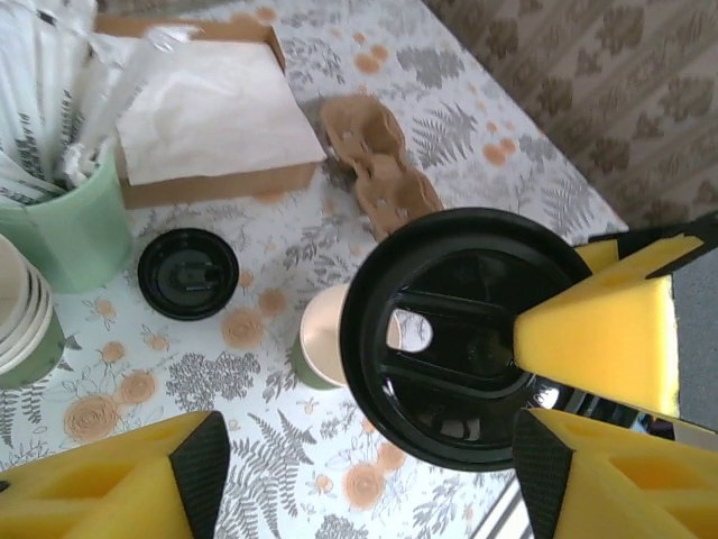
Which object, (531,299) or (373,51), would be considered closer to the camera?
(531,299)

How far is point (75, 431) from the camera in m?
0.362

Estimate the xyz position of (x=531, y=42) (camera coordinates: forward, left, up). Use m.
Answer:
(0.749, -0.291, 0.394)

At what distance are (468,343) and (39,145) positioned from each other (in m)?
0.315

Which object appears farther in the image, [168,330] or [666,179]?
[666,179]

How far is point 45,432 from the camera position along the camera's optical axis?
355mm

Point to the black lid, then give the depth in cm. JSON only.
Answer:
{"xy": [449, 337], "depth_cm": 14.1}

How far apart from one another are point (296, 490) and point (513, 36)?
78.6cm

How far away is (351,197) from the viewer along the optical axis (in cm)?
55.4

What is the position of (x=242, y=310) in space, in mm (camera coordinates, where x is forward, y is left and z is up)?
(451, 124, -41)

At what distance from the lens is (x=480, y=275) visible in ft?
0.462

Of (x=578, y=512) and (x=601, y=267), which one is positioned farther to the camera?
(x=601, y=267)

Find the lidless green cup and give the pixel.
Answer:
[319, 348]

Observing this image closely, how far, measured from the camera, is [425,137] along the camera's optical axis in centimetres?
64.3

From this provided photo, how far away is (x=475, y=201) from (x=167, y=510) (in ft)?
1.983

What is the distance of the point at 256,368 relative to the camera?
0.433 metres

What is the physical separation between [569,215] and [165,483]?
723 millimetres

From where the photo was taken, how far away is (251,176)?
0.462 m

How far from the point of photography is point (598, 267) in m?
0.152
